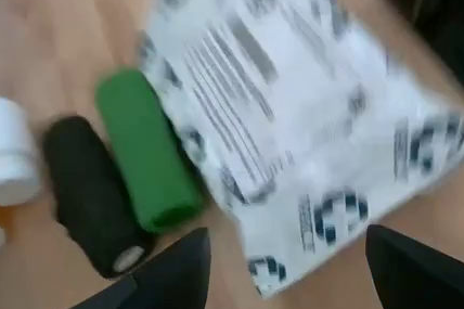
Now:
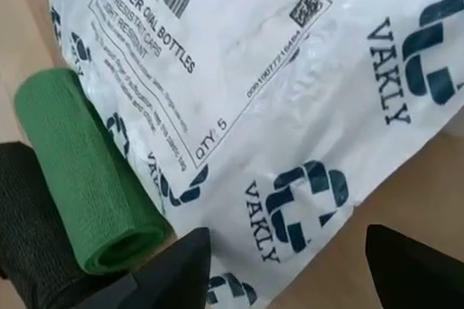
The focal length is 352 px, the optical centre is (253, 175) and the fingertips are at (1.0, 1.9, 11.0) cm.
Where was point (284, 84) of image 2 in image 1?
[338, 146]
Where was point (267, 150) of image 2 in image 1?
[319, 180]
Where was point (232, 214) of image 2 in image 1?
[287, 215]
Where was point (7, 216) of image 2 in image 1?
[75, 174]
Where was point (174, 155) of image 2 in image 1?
[245, 170]
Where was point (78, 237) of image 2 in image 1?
[144, 201]
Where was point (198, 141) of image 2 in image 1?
[268, 164]
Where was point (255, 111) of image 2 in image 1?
[315, 155]
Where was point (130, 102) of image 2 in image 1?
[212, 126]
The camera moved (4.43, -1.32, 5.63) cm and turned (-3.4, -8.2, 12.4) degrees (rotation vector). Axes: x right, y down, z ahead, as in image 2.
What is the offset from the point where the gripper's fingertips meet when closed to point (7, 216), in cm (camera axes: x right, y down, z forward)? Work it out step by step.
Match in image 1: (75, 174)
Lens distortion: small
Without the rotation = (75, 174) rotated by (3.4, 8.2, -12.4) degrees = (136, 185)
Parallax in x = 136 - 7 = 129 px
Pixels from centre = 136 - 253 = -117 px
Depth = (focal length × move right - pixels from centre × move ahead) / parallax = (352 × 4.43 - (-117) × 5.63) / 129 = (1559.36 - (-658.71)) / 129 = 2218.07 / 129 = 17.2 cm
Right of the camera ≈ -12.2 cm
Down from the camera ≈ 2.0 cm
From the fingertips = (right, down, depth) - fingertips = (-12.2, 2.0, 17.2) - (1.0, 1.9, 11.0) = (-13.2, 0.1, 6.2) cm
Between the fingers? no
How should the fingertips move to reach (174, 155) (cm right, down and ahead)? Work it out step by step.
Match in image 1: (245, 170)
Lens distortion: small
Without the rotation = (245, 170) rotated by (3.4, 8.2, -12.4) degrees = (292, 145)
Parallax in x = 292 - 174 = 118 px
Pixels from centre = 292 - 253 = 39 px
Depth = (focal length × move right - pixels from centre × move ahead) / parallax = (352 × 4.43 - 39 × 5.63) / 118 = (1559.36 - 219.57) / 118 = 1339.79 / 118 = 11.4 cm
Right of the camera = (x - centre x) × depth / focal length = (174 - 253) × 11.4 / 352 = -2.6 cm
Down from the camera = (y - centre y) × depth / focal length = (155 - 175) × 11.4 / 352 = -0.6 cm
From the fingertips = (right, down, depth) - fingertips = (-2.6, -0.6, 11.4) - (1.0, 1.9, 11.0) = (-3.6, -2.5, 0.4) cm
Between the fingers? no
